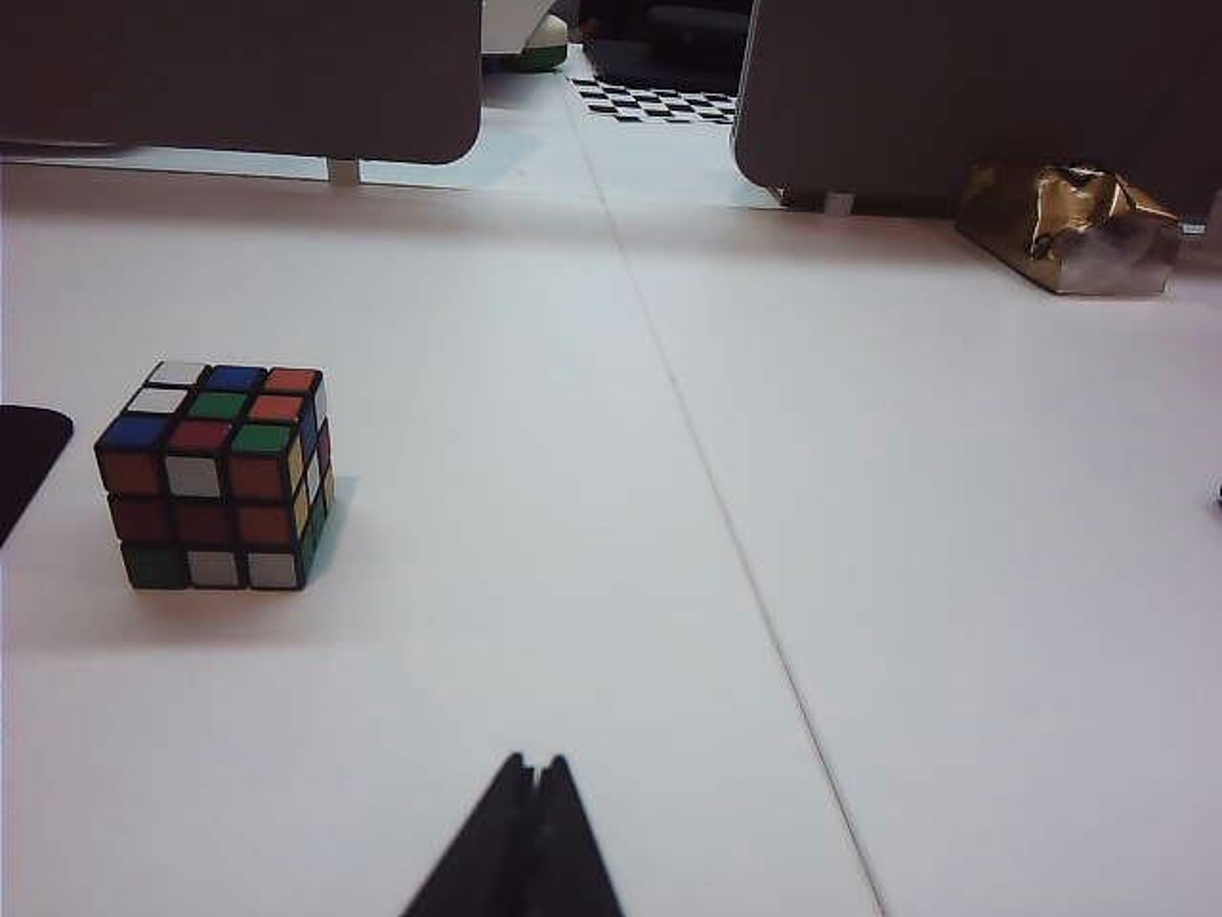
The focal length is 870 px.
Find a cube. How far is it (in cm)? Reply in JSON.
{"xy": [214, 457], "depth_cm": 27.1}
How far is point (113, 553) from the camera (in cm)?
31.2
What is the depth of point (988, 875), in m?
0.243
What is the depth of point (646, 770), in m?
0.259
